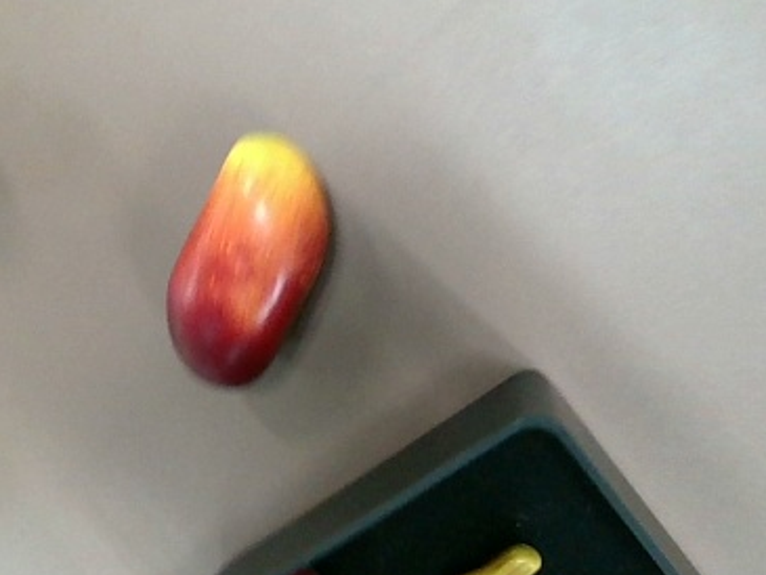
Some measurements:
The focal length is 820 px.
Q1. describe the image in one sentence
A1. A glossy red and yellow mango-shaped object lies on a plain light surface, near the corner of a dark tray that has a yellow item partly in view inside it.

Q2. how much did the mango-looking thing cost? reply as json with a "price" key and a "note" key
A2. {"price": null, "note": "can't tell the price from a photo"}

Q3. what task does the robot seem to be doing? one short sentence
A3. Possibly picking up the fruit-like object to put it in the dark tray, though one frame can't confirm it.

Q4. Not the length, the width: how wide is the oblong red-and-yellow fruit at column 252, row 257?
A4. 65 mm.

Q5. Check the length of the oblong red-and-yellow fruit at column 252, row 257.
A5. 114 mm.

